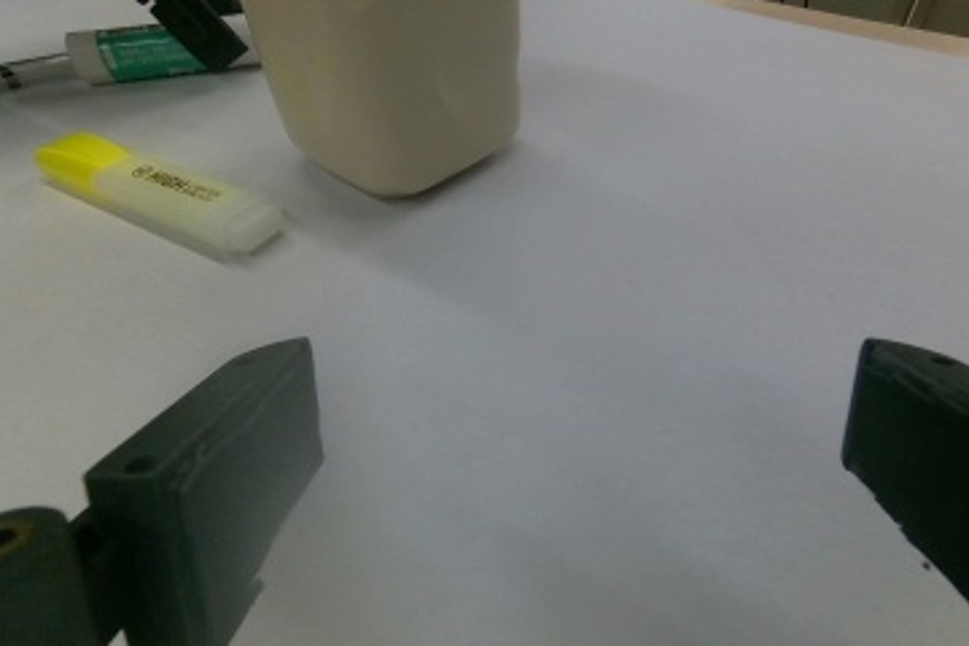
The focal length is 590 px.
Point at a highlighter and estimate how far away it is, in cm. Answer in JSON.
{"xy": [184, 205], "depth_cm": 20.7}
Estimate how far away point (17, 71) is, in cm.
31.6
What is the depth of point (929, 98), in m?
0.283
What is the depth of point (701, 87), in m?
0.296
